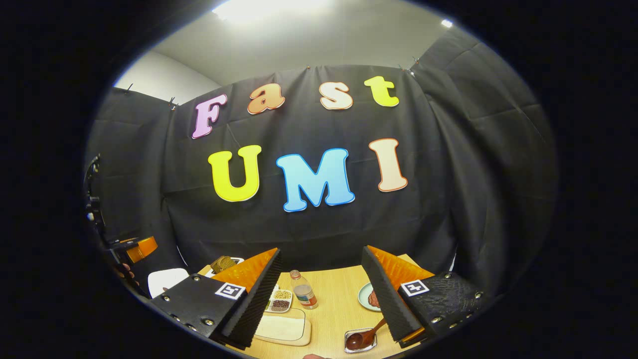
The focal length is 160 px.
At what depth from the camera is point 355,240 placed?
29.94 inches

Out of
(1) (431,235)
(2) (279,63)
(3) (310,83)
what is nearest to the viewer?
(1) (431,235)

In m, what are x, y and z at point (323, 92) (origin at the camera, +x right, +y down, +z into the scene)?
(0.018, -0.604, 0.819)

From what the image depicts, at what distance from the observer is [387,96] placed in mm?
829

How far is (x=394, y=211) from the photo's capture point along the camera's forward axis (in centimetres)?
76.0

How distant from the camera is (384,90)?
83.4 cm

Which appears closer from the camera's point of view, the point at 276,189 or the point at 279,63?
the point at 276,189

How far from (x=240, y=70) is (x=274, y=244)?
6.642 ft

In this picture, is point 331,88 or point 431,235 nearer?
point 431,235

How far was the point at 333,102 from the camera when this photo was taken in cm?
81.7

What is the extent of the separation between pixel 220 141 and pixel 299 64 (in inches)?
55.00

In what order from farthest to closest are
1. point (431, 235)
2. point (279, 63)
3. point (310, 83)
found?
point (279, 63) > point (310, 83) > point (431, 235)

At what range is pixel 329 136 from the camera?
31.48 inches

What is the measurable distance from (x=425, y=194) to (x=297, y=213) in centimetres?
70.2

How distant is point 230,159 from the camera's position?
75.1cm

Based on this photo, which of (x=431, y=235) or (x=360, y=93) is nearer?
(x=431, y=235)

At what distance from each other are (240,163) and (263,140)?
0.180m

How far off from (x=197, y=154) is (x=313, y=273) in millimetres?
963

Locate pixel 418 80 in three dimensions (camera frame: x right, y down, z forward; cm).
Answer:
(74.5, -87.4, 79.4)

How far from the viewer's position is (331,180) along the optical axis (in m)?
0.783

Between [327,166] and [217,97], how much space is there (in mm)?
875

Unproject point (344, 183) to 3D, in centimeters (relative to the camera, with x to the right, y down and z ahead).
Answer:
(12.0, 0.6, 78.3)

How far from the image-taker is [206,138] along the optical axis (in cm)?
73.3
